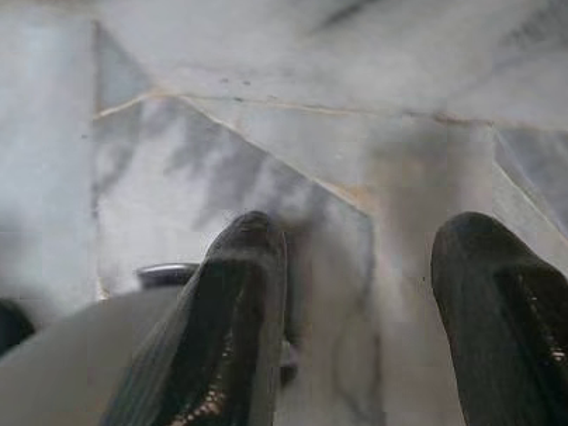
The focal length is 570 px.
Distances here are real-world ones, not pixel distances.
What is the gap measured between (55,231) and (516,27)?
589mm

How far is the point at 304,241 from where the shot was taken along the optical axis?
65.8 centimetres

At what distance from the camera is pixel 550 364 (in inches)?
2.32

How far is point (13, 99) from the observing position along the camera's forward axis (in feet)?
2.194

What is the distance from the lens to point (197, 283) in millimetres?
72

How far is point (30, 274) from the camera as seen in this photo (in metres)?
0.666

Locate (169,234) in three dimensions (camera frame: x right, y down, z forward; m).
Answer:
(-0.131, 0.024, 0.661)

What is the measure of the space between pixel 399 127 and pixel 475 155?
0.312 ft

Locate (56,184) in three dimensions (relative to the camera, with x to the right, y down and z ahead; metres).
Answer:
(-0.261, -0.033, 0.666)

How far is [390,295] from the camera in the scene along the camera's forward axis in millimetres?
655

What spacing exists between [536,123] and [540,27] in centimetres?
11.4

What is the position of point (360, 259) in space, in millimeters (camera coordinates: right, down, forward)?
(90, 54, 657)

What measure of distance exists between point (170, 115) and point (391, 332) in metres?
0.359

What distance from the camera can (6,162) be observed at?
2.194 feet

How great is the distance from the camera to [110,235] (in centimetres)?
66.3

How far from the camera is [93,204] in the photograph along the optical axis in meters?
0.664

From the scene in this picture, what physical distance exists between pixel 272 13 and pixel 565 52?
0.351 m

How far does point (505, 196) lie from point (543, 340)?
0.635 m
